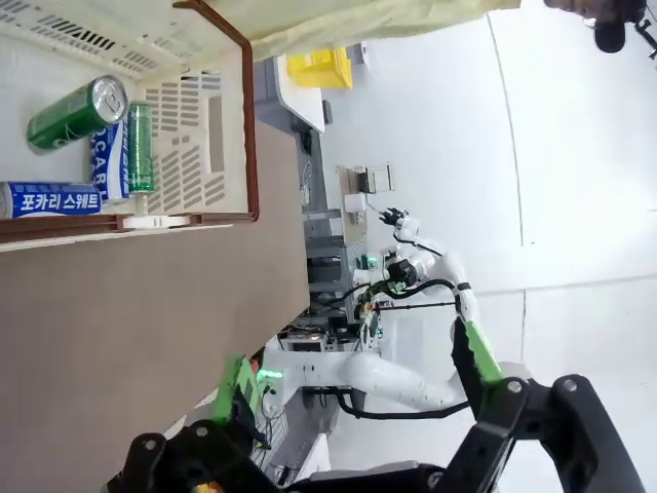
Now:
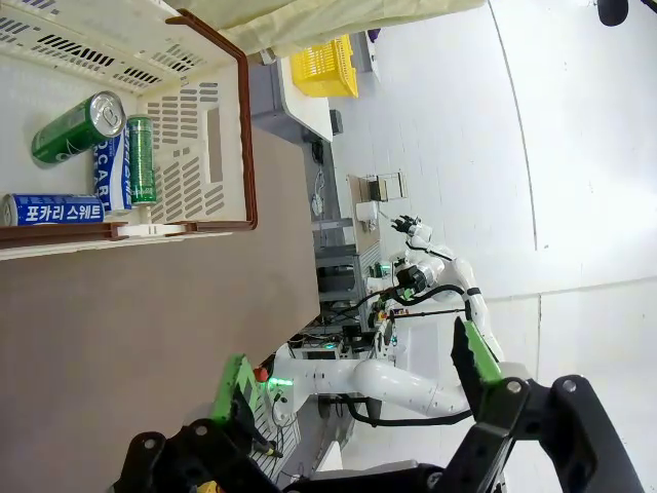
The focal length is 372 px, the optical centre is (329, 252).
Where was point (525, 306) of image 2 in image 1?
[509, 301]
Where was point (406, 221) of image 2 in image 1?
[393, 214]
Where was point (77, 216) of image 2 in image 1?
[74, 205]
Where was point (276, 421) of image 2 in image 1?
[265, 413]
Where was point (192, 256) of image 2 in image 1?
[187, 246]
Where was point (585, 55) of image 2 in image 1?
[578, 55]
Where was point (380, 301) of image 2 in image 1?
[367, 293]
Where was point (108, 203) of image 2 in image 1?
[105, 192]
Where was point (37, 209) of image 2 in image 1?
[33, 197]
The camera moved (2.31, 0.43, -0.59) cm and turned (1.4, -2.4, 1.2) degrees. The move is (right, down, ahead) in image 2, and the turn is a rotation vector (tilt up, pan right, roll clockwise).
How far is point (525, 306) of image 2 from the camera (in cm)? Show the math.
Match in image 1: (509, 301)
Lens distortion: too large to triangulate
Depth by eye ≈ 400.7 cm
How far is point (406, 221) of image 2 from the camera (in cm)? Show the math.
Match in image 1: (393, 214)
Lens distortion: small
With the camera's turn undone = (393, 214) rotated by (-1.4, 2.4, -1.2) degrees = (408, 221)
Parallax in x = 408 - 406 = 2 px, too small to triangulate
Depth by eye ≈ 281.4 cm
